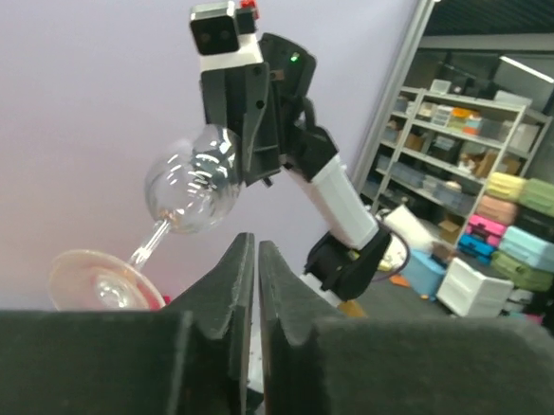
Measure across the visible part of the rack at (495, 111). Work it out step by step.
Actual size ≈ 117.6 cm
Edges: (446, 209), (467, 97)
Size in pixels = √((467 − 446)² + (209 − 97)²) = 114 px
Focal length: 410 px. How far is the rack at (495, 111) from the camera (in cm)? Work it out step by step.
Depth = focal length × actual size ÷ size in pixels = 410 × 117.6 ÷ 114 = 422.9 cm
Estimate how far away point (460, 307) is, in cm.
325.0
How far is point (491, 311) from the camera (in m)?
3.272
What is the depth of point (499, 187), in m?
3.628
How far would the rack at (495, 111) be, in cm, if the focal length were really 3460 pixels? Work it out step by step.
Depth = focal length × actual size ÷ size in pixels = 3460 × 117.6 ÷ 114 = 3569.3 cm
